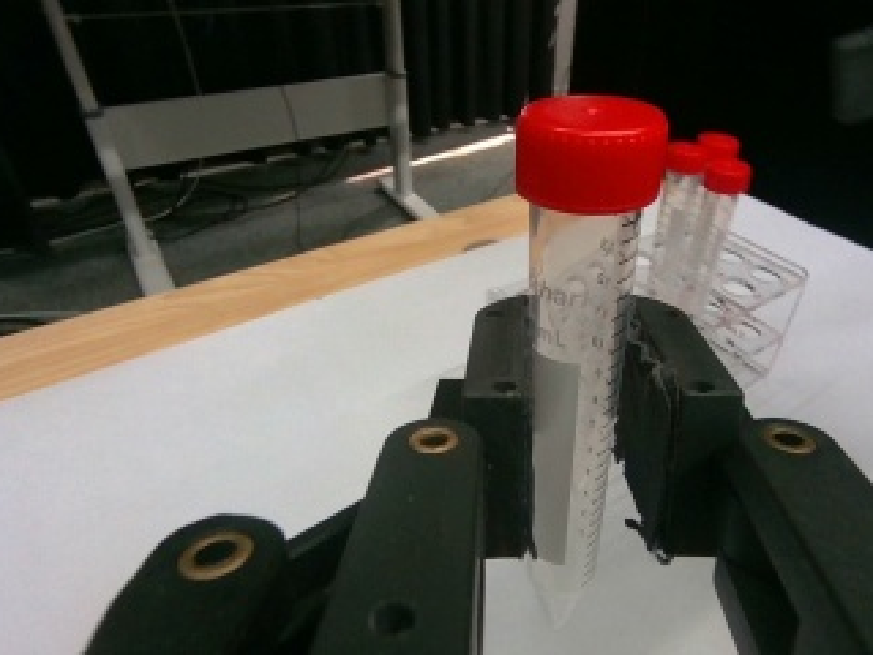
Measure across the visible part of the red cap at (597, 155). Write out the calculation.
Real size ≈ 1.7 cm
Opposite edges: (516, 155), (664, 155)
Size in pixels = 664 − 516 = 148 px
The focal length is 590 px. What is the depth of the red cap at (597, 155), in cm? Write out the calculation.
Distance from the camera = focal length × real size / size in pixels = 590 × 1.7 / 148 = 6.8 cm
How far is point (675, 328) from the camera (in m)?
0.092
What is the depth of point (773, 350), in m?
0.377
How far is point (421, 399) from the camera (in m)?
0.326
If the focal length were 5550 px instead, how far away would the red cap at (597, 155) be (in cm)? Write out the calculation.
Distance from the camera = focal length × real size / size in pixels = 5550 × 1.7 / 148 = 63.8 cm
